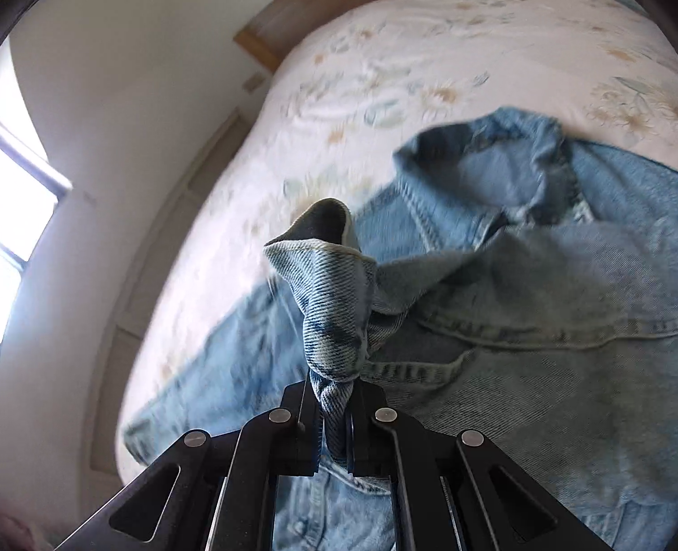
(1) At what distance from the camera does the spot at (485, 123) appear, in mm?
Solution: 235mm
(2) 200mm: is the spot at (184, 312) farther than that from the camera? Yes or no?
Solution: yes
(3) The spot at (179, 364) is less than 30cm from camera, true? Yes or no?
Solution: no
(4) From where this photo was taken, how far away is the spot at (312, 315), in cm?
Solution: 8.3cm
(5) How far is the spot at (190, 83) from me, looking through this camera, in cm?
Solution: 133.9cm
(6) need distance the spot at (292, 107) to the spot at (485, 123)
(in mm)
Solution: 803mm
